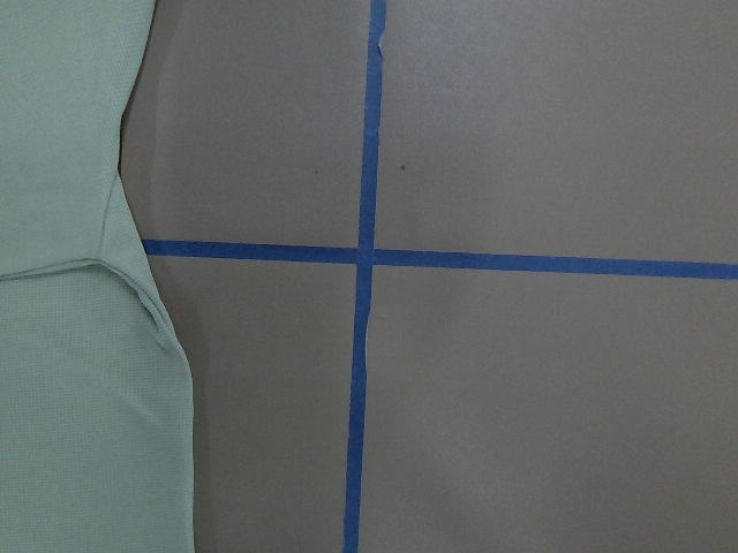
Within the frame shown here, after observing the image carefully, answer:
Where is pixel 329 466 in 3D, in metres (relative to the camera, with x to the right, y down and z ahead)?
(-0.026, 0.121, 0.338)

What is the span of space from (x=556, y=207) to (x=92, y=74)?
0.999ft

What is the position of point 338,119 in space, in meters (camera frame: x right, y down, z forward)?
(-0.020, -0.099, 0.337)

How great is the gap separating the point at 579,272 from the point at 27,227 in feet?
1.142

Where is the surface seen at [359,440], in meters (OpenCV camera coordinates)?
(-0.007, 0.105, 0.338)

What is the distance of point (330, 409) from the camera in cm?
33.8

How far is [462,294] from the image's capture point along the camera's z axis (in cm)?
33.8

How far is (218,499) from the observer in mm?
338

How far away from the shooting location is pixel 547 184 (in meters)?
0.338

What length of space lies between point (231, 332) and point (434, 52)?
21.9cm

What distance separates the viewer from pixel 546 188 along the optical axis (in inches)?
13.31

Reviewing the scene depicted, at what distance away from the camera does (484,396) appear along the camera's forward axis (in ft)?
1.110

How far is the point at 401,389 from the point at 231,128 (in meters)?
0.198

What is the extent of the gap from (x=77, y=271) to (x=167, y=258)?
0.057 meters

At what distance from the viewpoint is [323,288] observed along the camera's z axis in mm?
338

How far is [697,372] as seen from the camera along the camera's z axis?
1.118 ft

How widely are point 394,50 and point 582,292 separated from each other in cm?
19.4

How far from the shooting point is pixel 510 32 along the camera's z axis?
33.8cm
